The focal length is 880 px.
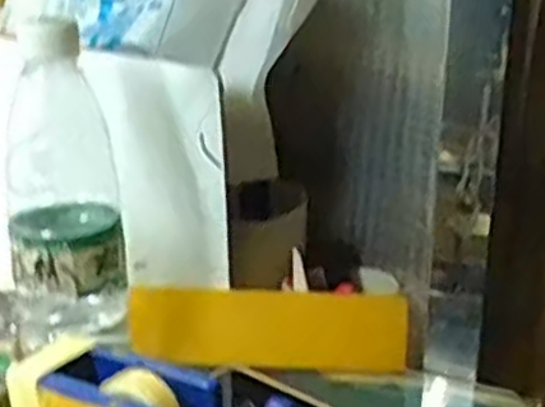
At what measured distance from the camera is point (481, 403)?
0.55 m

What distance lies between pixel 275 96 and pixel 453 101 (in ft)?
0.69

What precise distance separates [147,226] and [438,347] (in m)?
0.22

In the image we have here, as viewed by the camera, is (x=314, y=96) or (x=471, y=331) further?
(x=314, y=96)

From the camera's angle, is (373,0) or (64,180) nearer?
(64,180)

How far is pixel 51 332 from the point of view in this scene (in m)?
0.54

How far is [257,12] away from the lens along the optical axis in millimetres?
590

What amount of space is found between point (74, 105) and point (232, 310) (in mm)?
169

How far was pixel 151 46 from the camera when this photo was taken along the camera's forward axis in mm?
590

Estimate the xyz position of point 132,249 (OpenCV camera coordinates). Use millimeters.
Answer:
(-100, 33, 635)

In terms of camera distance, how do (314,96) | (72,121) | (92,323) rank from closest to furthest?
(72,121) < (92,323) < (314,96)

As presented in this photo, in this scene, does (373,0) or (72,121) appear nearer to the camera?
(72,121)

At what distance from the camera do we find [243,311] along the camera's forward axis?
0.58 meters

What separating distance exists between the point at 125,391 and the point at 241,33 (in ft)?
0.93

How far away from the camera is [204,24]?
1.954 feet

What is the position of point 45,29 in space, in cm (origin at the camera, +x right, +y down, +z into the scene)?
(-12.3, -9.4, 49.2)

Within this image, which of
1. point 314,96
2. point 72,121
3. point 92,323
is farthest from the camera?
point 314,96

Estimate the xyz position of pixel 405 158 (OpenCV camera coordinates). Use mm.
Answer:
(95, -32, 628)

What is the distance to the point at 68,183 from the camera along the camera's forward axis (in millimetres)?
538

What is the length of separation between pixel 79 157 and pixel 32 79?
0.05 metres

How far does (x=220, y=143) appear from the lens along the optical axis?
560mm

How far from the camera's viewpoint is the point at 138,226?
24.67 inches

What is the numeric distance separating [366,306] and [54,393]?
0.23 meters
